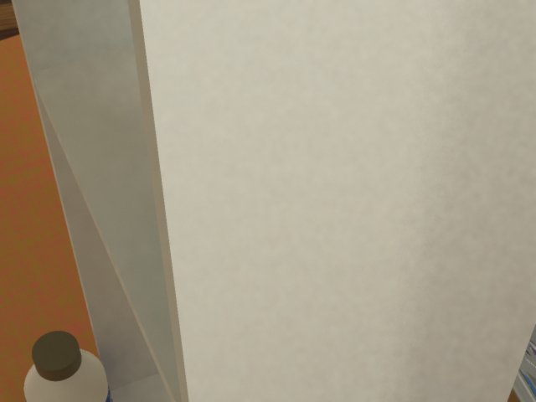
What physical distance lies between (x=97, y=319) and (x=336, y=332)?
0.356 m

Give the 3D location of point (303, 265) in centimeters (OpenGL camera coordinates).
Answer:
(1.1, -2.0, -29.8)

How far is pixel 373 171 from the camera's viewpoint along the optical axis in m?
0.279

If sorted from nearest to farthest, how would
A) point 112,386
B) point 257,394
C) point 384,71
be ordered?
point 384,71
point 257,394
point 112,386

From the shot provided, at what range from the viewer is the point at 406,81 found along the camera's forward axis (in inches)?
10.13

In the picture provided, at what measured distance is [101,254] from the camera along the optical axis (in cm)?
61.5

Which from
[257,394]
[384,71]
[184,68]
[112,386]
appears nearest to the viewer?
[184,68]

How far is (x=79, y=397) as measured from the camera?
2.053 ft

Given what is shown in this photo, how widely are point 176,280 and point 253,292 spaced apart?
31 mm

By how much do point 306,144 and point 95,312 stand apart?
0.427 metres

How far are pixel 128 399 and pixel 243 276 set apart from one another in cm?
46.5

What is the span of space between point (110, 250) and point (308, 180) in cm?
16.8

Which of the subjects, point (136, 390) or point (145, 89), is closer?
point (145, 89)

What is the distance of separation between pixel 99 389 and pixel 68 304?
17.2 centimetres

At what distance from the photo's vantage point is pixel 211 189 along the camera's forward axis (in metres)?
0.255

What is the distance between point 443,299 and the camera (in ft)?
1.157

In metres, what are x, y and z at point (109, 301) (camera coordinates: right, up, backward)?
(-0.108, -0.068, -0.652)

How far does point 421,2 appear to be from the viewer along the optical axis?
0.238 metres

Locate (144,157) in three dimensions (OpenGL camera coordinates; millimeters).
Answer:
(-58, 21, -453)

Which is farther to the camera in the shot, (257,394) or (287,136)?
(257,394)

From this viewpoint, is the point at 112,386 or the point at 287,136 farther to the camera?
the point at 112,386

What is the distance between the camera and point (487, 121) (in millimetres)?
286

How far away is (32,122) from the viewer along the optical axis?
0.940 meters
